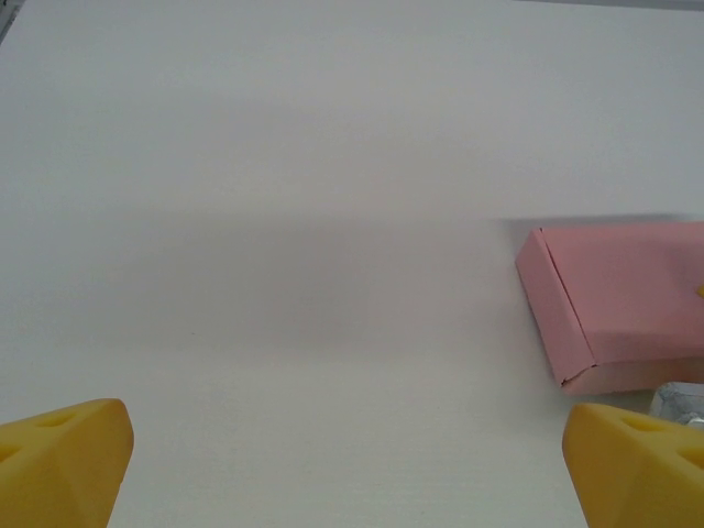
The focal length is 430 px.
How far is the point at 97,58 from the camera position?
15.42 inches

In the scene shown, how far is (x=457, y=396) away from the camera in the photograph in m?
0.288

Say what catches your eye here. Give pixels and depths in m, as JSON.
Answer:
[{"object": "paper box", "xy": [616, 303], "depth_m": 0.270}]

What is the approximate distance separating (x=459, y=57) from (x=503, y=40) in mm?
58

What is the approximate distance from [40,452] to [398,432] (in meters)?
0.237

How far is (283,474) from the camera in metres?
0.262

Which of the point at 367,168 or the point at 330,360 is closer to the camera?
the point at 330,360

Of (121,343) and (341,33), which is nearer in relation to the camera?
(121,343)

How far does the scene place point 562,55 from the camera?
1.434 feet

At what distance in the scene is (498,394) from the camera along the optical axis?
291 millimetres

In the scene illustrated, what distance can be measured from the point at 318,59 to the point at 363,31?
6.3cm

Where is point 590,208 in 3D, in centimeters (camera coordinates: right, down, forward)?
(20.3, -4.7, 35.9)

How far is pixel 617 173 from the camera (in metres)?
0.377

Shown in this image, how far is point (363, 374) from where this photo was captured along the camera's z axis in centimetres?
29.0

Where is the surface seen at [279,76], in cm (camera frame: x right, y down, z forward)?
(-6.3, -17.3, 39.7)

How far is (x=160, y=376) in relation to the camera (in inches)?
11.04

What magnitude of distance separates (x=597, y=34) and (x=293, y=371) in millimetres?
468

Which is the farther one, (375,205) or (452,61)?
(452,61)
